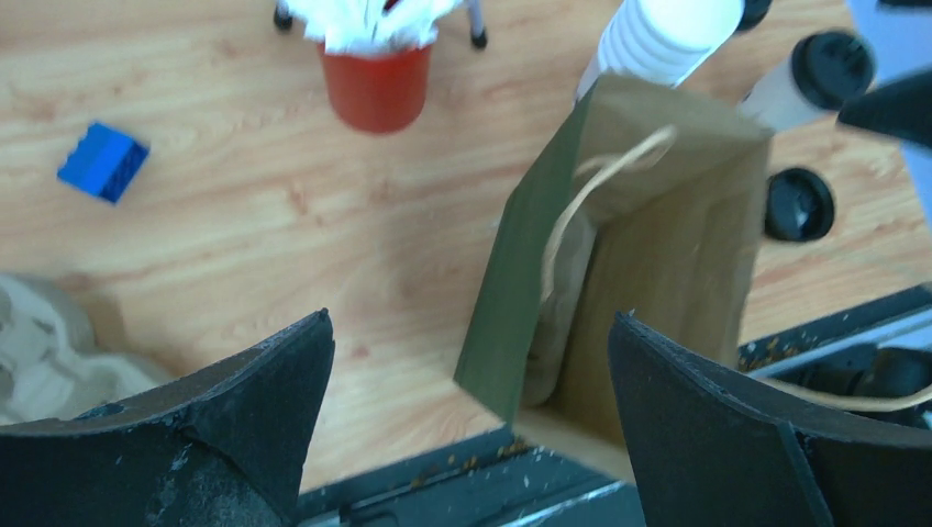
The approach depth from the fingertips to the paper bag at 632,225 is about 0.226m.
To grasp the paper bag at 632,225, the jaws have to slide right.
